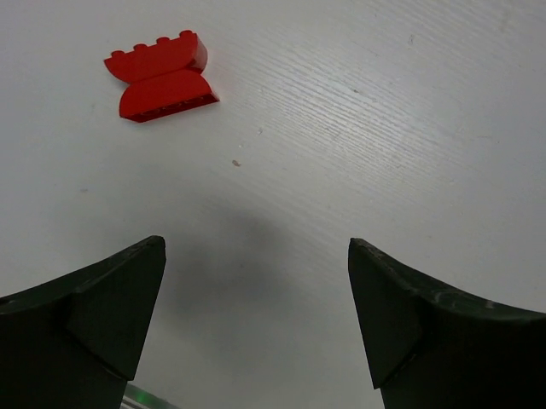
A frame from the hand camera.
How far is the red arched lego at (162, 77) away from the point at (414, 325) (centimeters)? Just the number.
20.1
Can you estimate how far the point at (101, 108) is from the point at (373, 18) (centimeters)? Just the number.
20.9
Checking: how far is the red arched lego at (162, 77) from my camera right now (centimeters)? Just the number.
21.4
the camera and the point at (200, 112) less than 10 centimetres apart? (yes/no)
No.
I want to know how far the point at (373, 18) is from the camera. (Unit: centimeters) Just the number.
23.5
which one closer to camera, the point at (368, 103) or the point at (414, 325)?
point at (414, 325)
